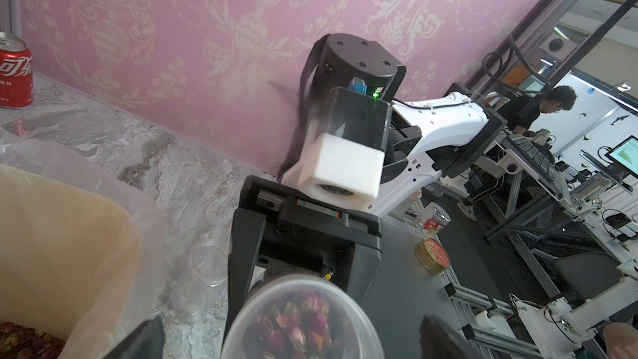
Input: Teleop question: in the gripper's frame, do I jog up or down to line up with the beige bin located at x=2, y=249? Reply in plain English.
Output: Move the gripper down.
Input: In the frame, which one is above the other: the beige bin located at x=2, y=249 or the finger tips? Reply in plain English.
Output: In the frame, the beige bin located at x=2, y=249 is above the finger tips.
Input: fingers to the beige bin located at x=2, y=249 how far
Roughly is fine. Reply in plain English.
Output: That's about 26 centimetres.
